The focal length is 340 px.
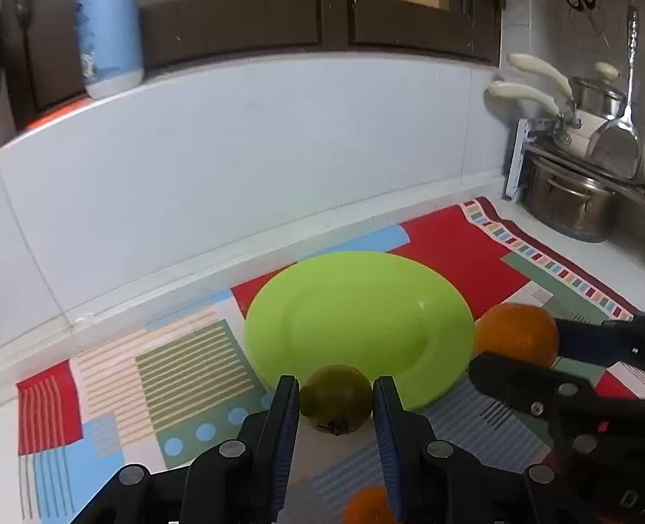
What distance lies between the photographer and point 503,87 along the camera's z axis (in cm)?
40.9

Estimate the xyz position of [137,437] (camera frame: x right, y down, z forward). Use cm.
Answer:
(-15.9, 14.3, 22.8)

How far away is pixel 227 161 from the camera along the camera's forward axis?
0.314m

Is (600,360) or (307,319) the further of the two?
(307,319)

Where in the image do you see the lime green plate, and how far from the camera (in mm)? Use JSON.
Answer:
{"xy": [356, 323], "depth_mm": 325}

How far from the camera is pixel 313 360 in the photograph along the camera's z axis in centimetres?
28.8

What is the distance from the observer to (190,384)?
0.276 meters

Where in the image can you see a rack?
(629, 188)

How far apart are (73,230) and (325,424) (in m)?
0.291

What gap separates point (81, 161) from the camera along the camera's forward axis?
233mm

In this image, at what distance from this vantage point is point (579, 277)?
1.232ft

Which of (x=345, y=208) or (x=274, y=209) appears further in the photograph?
(x=345, y=208)

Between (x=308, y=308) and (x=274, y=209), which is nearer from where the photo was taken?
(x=308, y=308)

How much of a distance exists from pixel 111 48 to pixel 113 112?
0.061 m

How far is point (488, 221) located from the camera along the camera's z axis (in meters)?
0.489

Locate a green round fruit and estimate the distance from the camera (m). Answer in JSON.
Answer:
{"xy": [336, 399], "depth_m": 0.106}

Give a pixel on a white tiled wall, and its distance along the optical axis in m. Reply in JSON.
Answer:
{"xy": [229, 167], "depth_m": 0.318}

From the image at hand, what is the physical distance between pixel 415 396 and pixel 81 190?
0.336 m

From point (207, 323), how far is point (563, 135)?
599 mm

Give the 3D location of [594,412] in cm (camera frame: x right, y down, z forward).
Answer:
(8.0, 4.2, 6.9)

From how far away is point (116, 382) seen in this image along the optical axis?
0.898 ft
